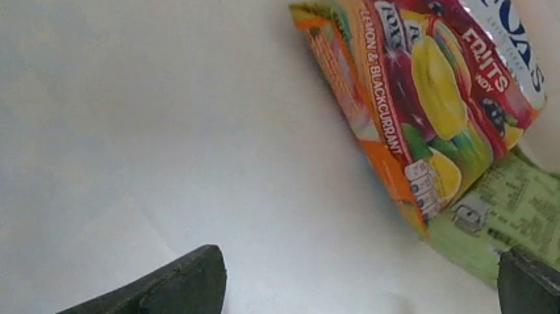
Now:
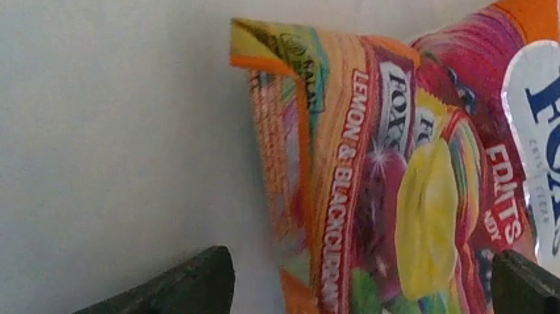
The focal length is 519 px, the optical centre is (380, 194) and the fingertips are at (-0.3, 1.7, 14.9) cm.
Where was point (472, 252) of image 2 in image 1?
[476, 102]
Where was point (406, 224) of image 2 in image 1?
[424, 92]
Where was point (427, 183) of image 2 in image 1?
[429, 64]
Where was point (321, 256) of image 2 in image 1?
[380, 121]
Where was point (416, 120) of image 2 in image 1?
[406, 28]
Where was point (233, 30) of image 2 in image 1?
[291, 11]
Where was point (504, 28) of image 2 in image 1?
out of view
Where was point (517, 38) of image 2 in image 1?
out of view
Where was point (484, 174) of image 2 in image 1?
[465, 51]
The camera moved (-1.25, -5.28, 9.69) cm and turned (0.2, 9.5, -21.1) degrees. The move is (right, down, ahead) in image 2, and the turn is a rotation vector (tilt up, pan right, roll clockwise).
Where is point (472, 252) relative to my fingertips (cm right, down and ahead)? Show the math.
Match in image 1: (476, 102)
Lens distortion: small
Corrected for the turn = (476, 102) rotated by (-0.2, -9.5, 21.1) degrees = (416, 130)
Shift in y = 130 - 252 = -122 px
Pixels from centre = 130 - 194 = -64 px
Depth = (focal length * move down - pixels from centre * move ahead) / shift = (519 * (-5.28) - (-64) * 9.69) / (-122) = (-2740.32 - (-620.16)) / (-122) = -2120.16 / (-122) = 17.4 cm
Right of the camera = (x - centre x) * depth / focal length = (472 - 380) * 17.4 / 519 = 3.1 cm
Down from the camera = (y - centre y) * depth / focal length = (252 - 194) * 17.4 / 519 = 1.9 cm
Offset = (right, down, depth) - fingertips = (3.1, 1.9, 17.4) - (-0.3, 1.7, 14.9) = (3.4, 0.2, 2.5) cm
Would closing now pinch that exact spot? no
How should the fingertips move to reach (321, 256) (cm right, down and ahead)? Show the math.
Match in image 1: (380, 121)
Lens distortion: small
Corrected for the turn = (380, 121) rotated by (-0.2, -9.5, 21.1) degrees = (322, 111)
Shift in y = 111 - 256 = -145 px
Pixels from centre = 111 - 194 = -83 px
Depth = (focal length * move down - pixels from centre * move ahead) / shift = (519 * (-5.28) - (-83) * 9.69) / (-145) = (-2740.32 - (-804.27)) / (-145) = -1936.05 / (-145) = 13.4 cm
Right of the camera = (x - centre x) * depth / focal length = (321 - 380) * 13.4 / 519 = -1.5 cm
Down from the camera = (y - centre y) * depth / focal length = (256 - 194) * 13.4 / 519 = 1.6 cm
Offset = (right, down, depth) - fingertips = (-1.5, 1.6, 13.4) - (-0.3, 1.7, 14.9) = (-1.2, -0.1, -1.5) cm
Would closing now pinch that exact spot? maybe
